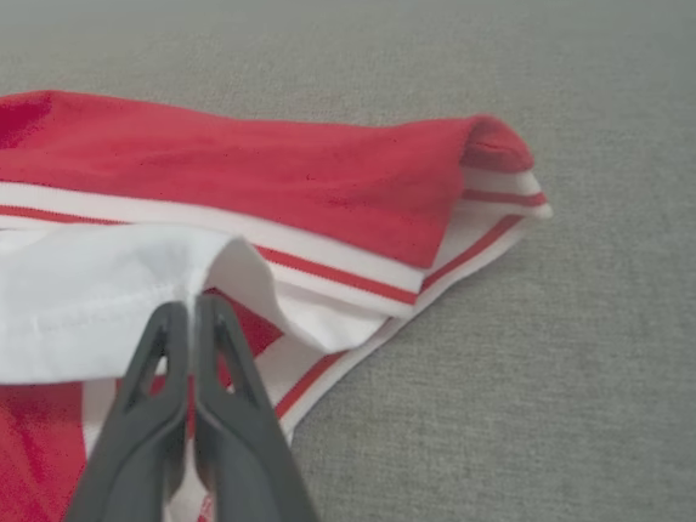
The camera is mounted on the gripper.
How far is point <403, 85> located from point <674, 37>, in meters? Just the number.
0.117

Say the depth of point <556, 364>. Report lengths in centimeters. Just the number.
17.7

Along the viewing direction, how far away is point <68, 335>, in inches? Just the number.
4.8

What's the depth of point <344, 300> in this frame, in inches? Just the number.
6.7

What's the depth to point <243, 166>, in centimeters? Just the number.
17.5

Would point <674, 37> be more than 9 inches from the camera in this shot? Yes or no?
yes

